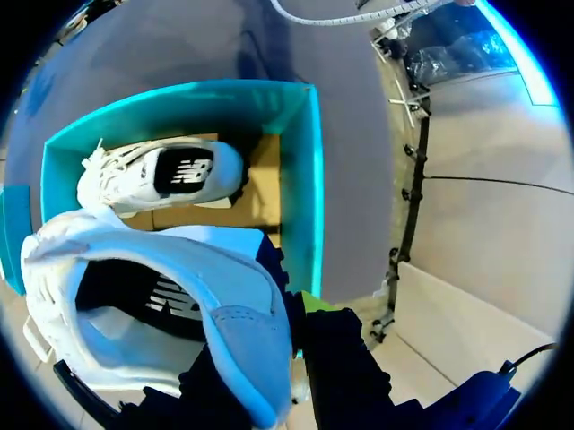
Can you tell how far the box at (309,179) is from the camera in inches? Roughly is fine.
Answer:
about 7 in
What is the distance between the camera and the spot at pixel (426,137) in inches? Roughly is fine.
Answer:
about 47 in
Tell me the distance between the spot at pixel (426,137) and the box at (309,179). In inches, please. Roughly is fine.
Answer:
about 67 in
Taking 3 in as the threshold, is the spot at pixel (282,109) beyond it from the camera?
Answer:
yep
